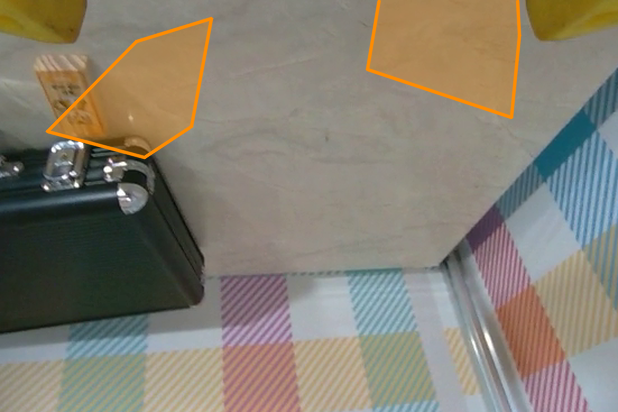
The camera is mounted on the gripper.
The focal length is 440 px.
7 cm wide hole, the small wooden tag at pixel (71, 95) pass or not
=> yes
